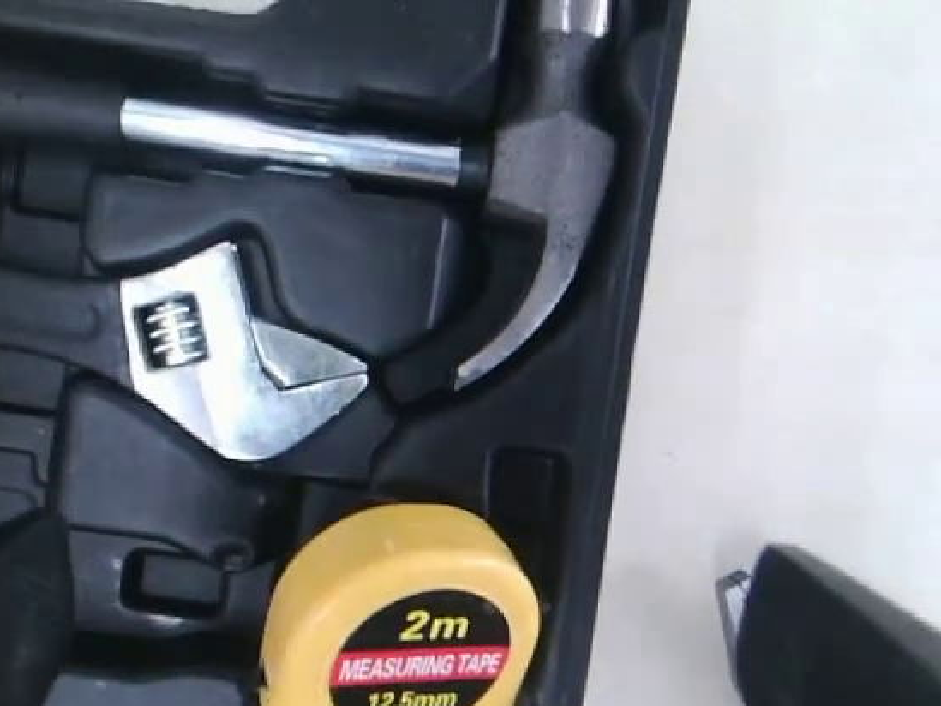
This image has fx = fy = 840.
Operator: to point at the hammer how must the gripper move in left right and up down
I need it in cm.
Robot: 3.6 cm right, 4.6 cm up
Operator: How far is the adjustable wrench laterally from where the fingertips are in cm?
Robot: 4.1 cm left
Operator: Compute the distance along the gripper's forward axis from the finger tips to the adjustable wrench. I need it in cm.
Robot: 8.4 cm
Operator: Tell me whether the jaws would still fall short of the hammer once pushed 6 cm along their axis.
Robot: yes
Operator: Before grasping, in my camera's picture, do I need to go up or down to point straight at the adjustable wrench?
Robot: up
